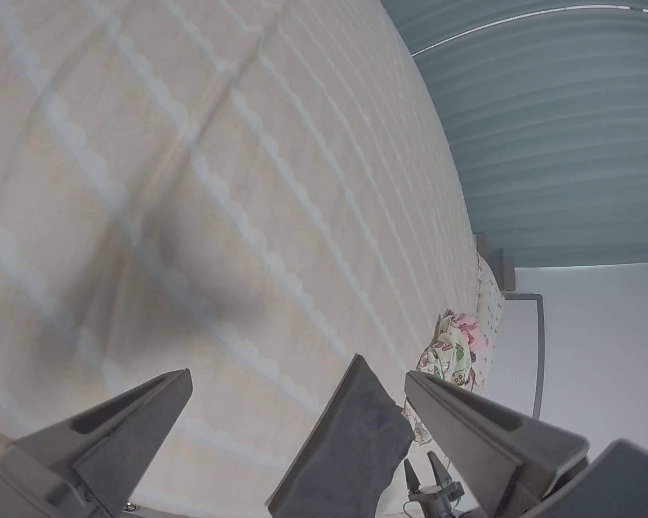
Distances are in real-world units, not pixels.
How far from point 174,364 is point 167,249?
0.275ft

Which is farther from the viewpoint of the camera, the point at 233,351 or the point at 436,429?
the point at 233,351

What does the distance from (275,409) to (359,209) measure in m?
0.27

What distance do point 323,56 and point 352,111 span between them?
0.10 metres

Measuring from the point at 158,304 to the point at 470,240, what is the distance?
143.2 cm

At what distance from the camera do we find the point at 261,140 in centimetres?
20.8

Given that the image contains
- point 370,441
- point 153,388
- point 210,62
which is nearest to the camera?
point 153,388

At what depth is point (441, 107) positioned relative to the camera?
1181 millimetres

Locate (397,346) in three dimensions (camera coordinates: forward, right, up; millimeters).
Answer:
(415, 140, -162)

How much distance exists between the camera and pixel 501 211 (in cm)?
144.9

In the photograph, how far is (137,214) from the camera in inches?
4.95

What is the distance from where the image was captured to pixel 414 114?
62.2cm

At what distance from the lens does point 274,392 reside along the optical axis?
0.20m

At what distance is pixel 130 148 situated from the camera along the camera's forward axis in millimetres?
120

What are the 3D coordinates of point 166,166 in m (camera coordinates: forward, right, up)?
(0.140, -0.114, 0.069)

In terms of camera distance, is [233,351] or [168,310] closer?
[168,310]

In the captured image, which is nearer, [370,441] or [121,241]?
[121,241]

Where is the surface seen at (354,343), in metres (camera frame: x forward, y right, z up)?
(0.307, 0.043, -0.114)

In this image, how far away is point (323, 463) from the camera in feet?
0.76

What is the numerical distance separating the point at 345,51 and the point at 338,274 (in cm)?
42.0

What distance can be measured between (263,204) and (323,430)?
0.858 ft

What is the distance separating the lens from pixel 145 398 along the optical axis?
0.05m

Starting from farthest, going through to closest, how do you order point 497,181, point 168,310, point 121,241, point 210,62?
1. point 497,181
2. point 210,62
3. point 168,310
4. point 121,241
